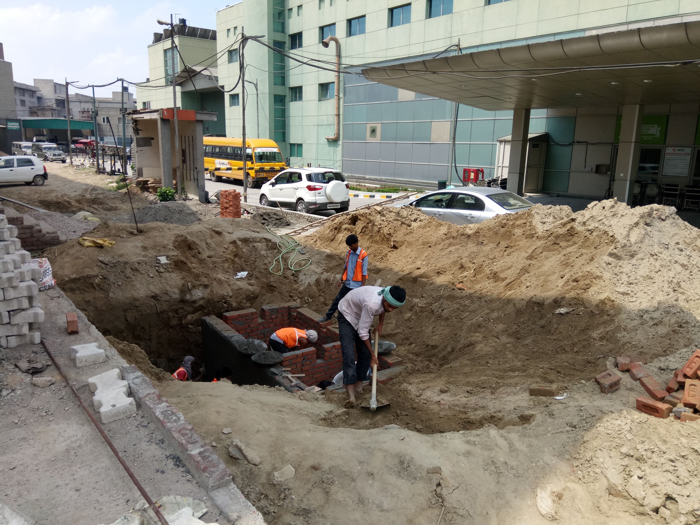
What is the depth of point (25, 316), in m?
4.969
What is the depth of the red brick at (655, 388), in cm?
461.3
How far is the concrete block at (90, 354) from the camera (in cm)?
476.6
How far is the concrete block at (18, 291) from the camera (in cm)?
484.0
